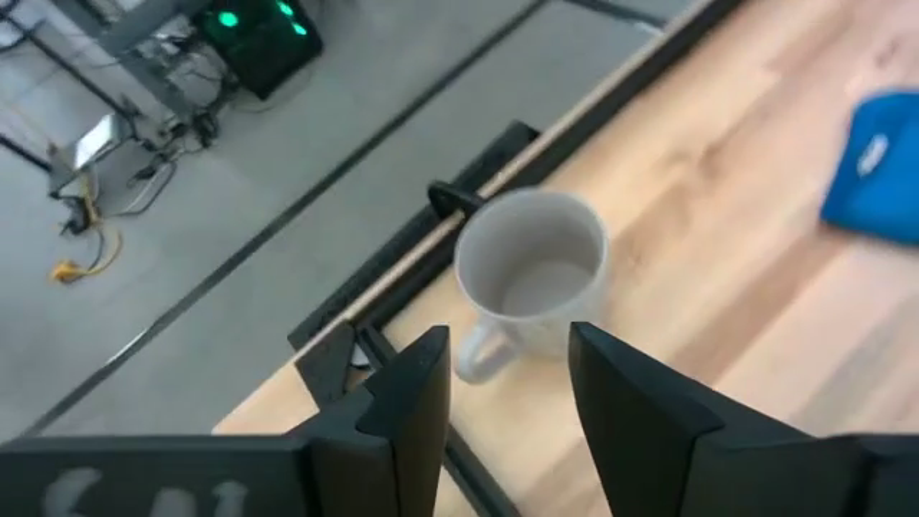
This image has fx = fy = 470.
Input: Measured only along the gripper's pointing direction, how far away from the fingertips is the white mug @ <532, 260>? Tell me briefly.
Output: Approximately 0.276 m.
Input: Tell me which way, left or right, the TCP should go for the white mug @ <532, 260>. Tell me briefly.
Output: Right, judging by the image.
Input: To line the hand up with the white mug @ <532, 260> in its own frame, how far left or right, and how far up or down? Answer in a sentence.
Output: Go 0.046 m to the right and 0.077 m down.
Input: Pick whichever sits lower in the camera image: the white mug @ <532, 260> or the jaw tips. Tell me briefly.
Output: In the camera image, the jaw tips appear lower than the white mug @ <532, 260>.
